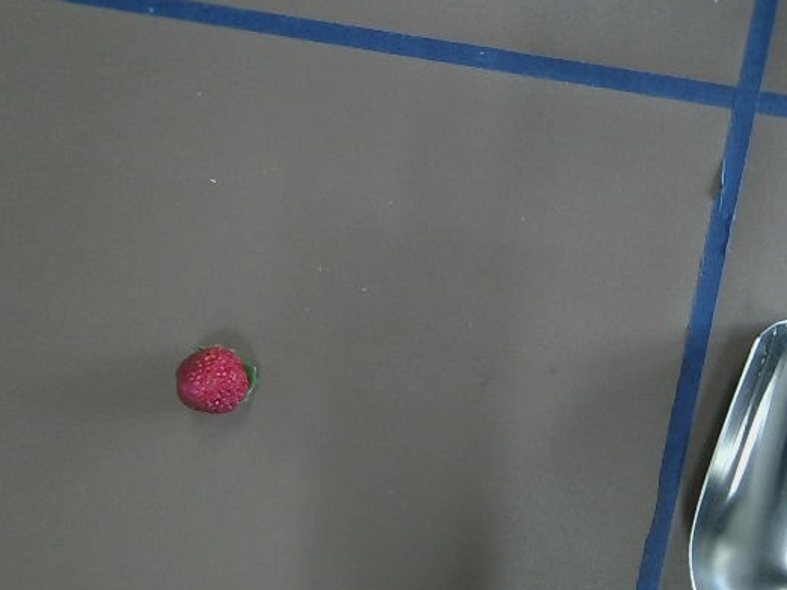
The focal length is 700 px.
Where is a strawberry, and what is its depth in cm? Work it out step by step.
Pixel: (213, 379)
Edges: (177, 379), (255, 379)
Apparent size = 255 − 177 = 78 px
Real size ≈ 3.5 cm
Distance = focal length × real size / apparent size = 700 × 3.5 / 78 = 31.4 cm
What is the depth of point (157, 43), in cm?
34.0
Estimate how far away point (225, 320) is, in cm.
33.9
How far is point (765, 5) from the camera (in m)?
0.316
